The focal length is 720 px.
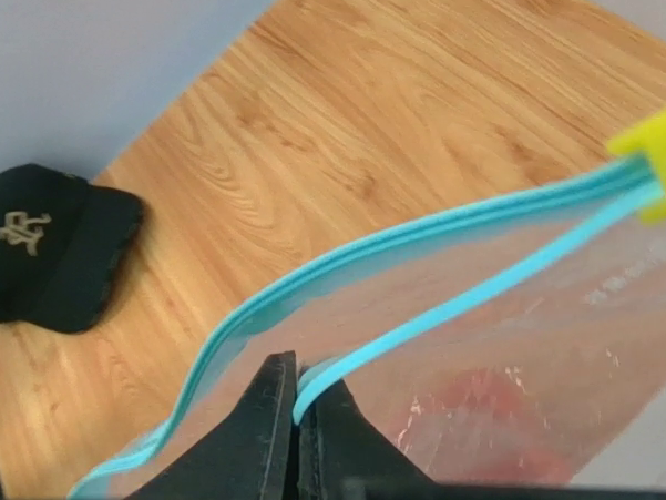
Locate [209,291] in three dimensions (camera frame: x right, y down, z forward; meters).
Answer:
(-0.117, 0.039, 0.673)

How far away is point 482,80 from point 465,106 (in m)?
0.028

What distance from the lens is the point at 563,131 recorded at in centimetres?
57.9

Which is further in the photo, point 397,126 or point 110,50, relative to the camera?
point 110,50

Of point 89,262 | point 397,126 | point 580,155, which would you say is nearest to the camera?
point 580,155

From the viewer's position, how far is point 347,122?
2.252 ft

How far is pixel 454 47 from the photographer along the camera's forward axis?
0.666 metres

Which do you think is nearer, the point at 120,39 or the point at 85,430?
the point at 85,430

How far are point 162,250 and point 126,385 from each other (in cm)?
14.2

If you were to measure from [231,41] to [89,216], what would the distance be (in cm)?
27.7

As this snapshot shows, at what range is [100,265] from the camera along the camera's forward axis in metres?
0.711

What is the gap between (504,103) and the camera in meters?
0.616

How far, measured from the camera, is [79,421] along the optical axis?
2.222 feet

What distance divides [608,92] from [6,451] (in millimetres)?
655

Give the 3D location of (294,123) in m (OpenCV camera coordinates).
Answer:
(-0.039, -0.125, 0.717)

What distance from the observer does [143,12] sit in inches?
31.18

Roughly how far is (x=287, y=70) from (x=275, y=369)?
65.9 centimetres

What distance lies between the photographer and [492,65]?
63.9 cm

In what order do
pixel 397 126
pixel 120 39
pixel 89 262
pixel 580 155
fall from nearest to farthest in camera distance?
pixel 580 155 < pixel 397 126 < pixel 89 262 < pixel 120 39

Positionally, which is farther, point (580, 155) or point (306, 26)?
point (306, 26)

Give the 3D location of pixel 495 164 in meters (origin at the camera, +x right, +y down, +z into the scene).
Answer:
(0.132, -0.069, 0.593)

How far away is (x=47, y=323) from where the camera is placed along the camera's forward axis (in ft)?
2.429

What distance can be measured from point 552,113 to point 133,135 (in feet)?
1.671
